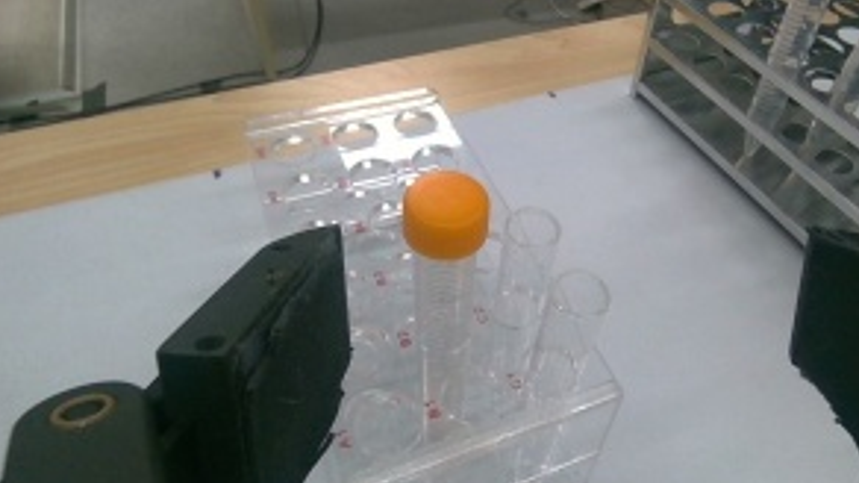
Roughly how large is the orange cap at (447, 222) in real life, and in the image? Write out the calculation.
Physical size ≈ 2.1 cm
Endpoints: (447, 172), (447, 257)
Size in pixels = 257 − 172 = 85 px
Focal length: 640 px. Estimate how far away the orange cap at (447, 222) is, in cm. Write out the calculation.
Depth = focal length × physical size ÷ size in pixels = 640 × 2.1 ÷ 85 = 15.8 cm
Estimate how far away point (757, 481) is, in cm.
23.9
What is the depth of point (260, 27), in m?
1.517
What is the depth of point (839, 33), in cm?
32.5
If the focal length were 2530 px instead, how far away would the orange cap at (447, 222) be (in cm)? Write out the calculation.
Depth = focal length × physical size ÷ size in pixels = 2530 × 2.1 ÷ 85 = 62.5 cm
